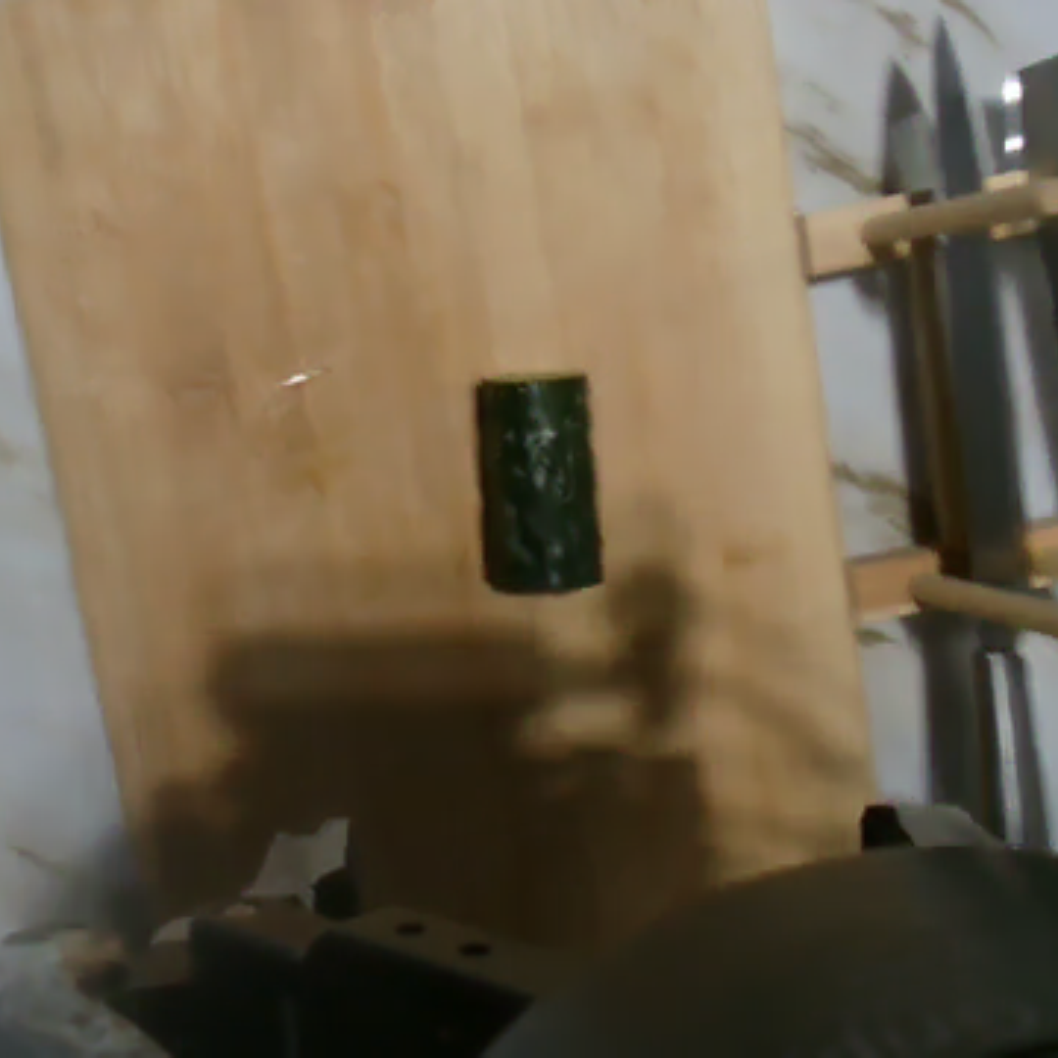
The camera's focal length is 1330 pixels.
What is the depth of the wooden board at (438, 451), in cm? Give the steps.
Physical size ≈ 23.3 cm
Endpoints: (64, 506), (817, 397)
Size in the image = √((817 − 64)² + (506 − 397)²) = 761 px
Distance from the camera = focal length × physical size / size in the image = 1330 × 23.3 / 761 = 40.7 cm
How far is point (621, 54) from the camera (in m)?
0.397
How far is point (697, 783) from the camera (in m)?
0.424
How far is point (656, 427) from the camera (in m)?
0.411
